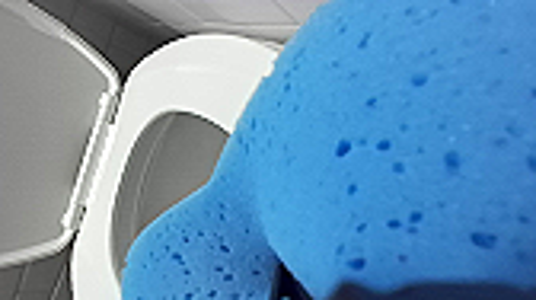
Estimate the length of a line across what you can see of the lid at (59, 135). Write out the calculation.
Actual size ≈ 31.9 cm
Opposite edges: (59, 23), (59, 247)
Size in the image = 247 − 23 = 224 px
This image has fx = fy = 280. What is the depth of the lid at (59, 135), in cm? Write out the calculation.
Depth = focal length × actual size / size in the image = 280 × 31.9 / 224 = 39.9 cm
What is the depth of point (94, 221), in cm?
39.3
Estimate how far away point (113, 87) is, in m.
0.423
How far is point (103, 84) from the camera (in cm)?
42.1
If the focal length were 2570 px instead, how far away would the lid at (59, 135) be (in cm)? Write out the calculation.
Depth = focal length × actual size / size in the image = 2570 × 31.9 / 224 = 366.0 cm
